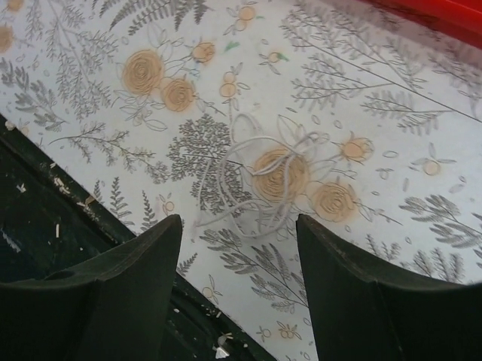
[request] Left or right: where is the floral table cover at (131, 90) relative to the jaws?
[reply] left
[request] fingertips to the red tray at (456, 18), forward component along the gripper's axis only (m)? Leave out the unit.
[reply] 0.094
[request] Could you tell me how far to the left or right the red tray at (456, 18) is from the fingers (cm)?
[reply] right 12.0
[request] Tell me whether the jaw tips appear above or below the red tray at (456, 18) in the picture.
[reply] below
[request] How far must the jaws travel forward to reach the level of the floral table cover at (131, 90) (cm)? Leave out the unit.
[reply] 14.2
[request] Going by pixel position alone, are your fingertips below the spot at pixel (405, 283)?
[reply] no
